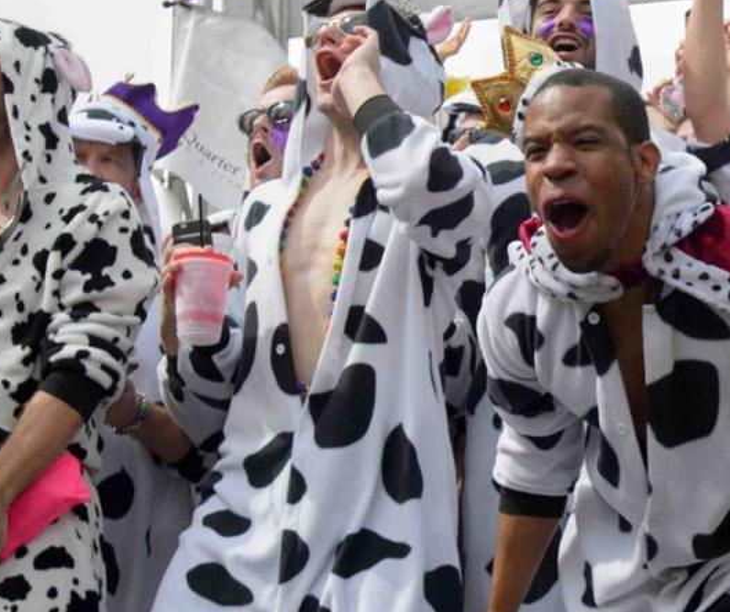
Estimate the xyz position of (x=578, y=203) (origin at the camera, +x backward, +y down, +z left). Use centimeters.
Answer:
(-326, -18, -37)

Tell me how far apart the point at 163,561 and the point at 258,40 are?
4766mm

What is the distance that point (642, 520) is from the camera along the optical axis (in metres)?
3.42

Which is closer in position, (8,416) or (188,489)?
(8,416)

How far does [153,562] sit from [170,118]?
148 cm

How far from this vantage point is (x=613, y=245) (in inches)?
129

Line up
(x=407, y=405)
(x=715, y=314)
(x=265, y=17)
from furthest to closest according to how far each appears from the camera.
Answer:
(x=265, y=17), (x=407, y=405), (x=715, y=314)

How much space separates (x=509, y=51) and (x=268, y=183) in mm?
844

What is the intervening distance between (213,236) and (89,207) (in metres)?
1.15

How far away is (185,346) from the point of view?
4295 mm

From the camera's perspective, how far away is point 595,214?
324cm

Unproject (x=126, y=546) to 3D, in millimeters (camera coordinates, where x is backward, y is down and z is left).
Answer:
(-4522, 575, 569)

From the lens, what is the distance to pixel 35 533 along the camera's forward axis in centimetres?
374

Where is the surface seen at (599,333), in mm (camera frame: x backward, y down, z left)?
(-3370, 49, -423)

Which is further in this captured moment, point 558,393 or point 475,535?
point 475,535

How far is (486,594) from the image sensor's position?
411 cm

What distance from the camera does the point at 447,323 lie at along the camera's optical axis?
13.8 ft

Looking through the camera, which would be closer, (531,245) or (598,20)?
(531,245)

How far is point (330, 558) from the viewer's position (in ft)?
12.8

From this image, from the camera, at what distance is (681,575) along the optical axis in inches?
133

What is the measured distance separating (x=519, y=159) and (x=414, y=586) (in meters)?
1.05

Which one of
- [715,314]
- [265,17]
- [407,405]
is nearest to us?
[715,314]

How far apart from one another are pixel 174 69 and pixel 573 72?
5.73 metres
